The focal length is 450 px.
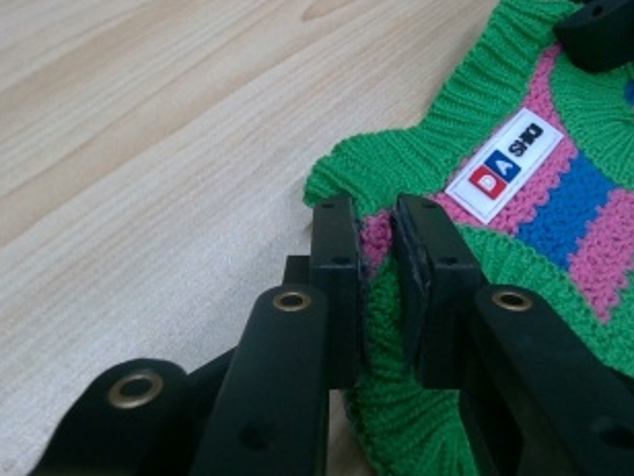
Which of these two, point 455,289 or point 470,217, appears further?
point 470,217

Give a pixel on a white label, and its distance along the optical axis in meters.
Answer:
(505, 163), 0.112 meters

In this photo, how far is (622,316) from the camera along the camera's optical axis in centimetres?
9.5

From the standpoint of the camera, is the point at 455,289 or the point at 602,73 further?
the point at 602,73

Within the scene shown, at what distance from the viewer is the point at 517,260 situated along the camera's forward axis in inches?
3.91

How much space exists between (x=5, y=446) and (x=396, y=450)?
82mm

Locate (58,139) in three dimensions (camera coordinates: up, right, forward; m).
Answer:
(0.029, -0.074, 0.133)

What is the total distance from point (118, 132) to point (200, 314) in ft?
0.204

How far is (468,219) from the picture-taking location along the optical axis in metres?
0.105

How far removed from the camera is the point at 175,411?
57 millimetres

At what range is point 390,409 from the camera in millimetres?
86

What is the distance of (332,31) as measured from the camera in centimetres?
15.3

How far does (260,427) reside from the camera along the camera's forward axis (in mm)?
51

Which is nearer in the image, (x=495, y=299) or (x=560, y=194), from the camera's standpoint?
(x=495, y=299)

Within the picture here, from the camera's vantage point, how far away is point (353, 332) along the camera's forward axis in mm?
78

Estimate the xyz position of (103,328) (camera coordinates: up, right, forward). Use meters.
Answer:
(-0.022, -0.051, 0.109)

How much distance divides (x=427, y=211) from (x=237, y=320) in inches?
2.05

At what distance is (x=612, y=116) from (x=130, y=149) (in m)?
0.139
